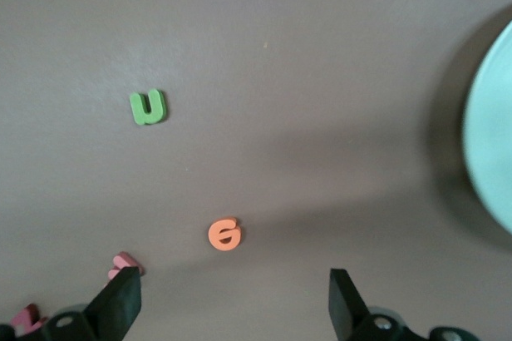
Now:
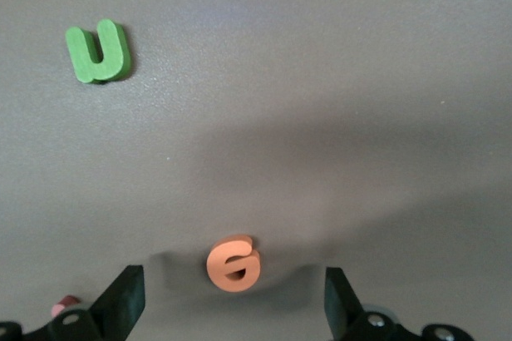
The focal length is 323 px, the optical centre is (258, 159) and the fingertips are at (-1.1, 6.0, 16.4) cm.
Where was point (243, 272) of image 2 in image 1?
[230, 238]
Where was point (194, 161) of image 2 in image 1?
[202, 171]
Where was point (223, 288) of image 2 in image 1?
[217, 248]
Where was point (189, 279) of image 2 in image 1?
[197, 243]
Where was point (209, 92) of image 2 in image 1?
[215, 128]
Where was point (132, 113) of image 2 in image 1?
[166, 142]
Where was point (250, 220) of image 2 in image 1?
[236, 207]
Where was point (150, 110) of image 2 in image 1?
[178, 140]
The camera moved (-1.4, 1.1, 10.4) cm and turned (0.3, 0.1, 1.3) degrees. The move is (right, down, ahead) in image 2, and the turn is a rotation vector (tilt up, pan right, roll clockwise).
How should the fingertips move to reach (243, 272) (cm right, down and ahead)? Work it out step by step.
Same point in image 1: (230, 238)
Lens distortion: small
With the camera's turn undone = (230, 238) rotated by (-0.3, -0.1, -1.3) degrees = (231, 240)
Disparity in y = 240 - 272 = -32 px
Pixels from centre = 240 - 159 = 81 px
Depth = (focal length * move down - pixels from centre * move ahead) / disparity = (323 * 1.1 - 81 * 10.4) / (-32) = (355.3 - 842.4) / (-32) = -487.1 / (-32) = 15.2 cm
Right of the camera = (x - centre x) * depth / focal length = (243 - 258) * 15.2 / 323 = -0.7 cm
Down from the camera = (y - centre y) * depth / focal length = (272 - 159) * 15.2 / 323 = 5.3 cm
From the fingertips = (right, down, depth) - fingertips = (-0.7, 5.3, 15.2) - (-1.1, 6.0, 16.4) = (0.4, -0.7, -1.2) cm
Between the fingers? yes
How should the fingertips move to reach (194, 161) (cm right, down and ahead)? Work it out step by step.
Same point in image 1: (202, 171)
Lens distortion: small, but the point shifts too little to triangulate reliably
Estimated depth ~ 15.2 cm
Right of the camera = (x - centre x) * depth / focal length = (194 - 258) * 15.2 / 323 = -3.0 cm
Down from the camera = (y - centre y) * depth / focal length = (161 - 159) * 15.2 / 323 = 0.1 cm
From the fingertips = (right, down, depth) - fingertips = (-3.0, 0.1, 15.2) - (-1.1, 6.0, 16.4) = (-1.9, -5.9, -1.2) cm
Between the fingers? no
